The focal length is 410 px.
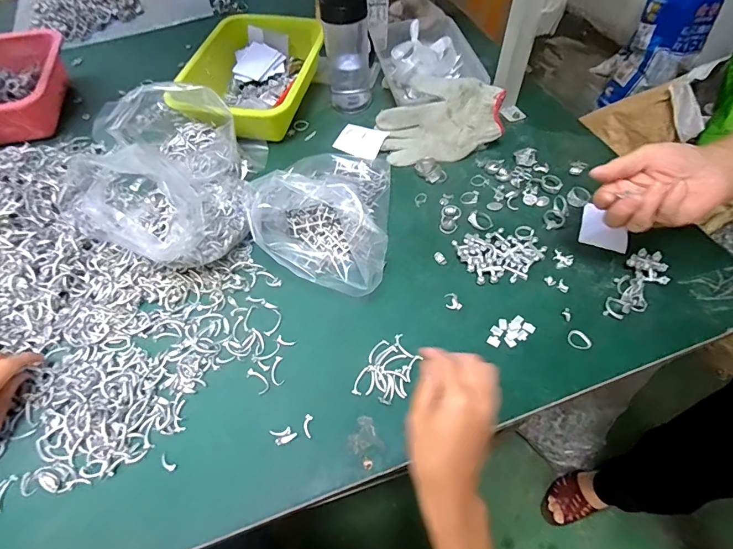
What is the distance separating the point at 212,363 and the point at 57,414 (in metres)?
0.153

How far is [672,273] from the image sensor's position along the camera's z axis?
1.528 ft

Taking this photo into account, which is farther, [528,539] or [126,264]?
[528,539]

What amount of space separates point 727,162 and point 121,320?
63.1cm

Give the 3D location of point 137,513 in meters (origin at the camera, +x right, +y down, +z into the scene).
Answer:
(-0.202, 0.210, 0.361)

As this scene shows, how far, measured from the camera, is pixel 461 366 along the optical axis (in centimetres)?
35.5

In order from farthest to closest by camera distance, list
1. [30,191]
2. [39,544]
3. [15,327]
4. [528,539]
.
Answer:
[528,539] → [30,191] → [15,327] → [39,544]

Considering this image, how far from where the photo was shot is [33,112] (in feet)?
2.069

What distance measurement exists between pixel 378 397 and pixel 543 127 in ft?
1.615

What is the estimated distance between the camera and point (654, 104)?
1.177m

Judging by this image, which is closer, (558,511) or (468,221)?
(468,221)

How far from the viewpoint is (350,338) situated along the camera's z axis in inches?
17.47

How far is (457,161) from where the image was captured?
0.588 m

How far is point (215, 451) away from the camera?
0.385 metres

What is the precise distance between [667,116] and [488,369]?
3.939 feet

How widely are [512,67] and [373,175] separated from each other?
26.5 cm

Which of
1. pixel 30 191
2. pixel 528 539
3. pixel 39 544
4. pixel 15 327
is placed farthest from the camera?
pixel 528 539

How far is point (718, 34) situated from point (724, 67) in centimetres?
46.7

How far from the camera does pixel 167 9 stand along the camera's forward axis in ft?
2.876

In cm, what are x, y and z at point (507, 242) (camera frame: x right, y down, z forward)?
(17.1, -3.9, 49.8)

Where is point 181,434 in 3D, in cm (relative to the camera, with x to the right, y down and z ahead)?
(-18.0, 15.5, 39.8)

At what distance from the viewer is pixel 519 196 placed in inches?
21.53
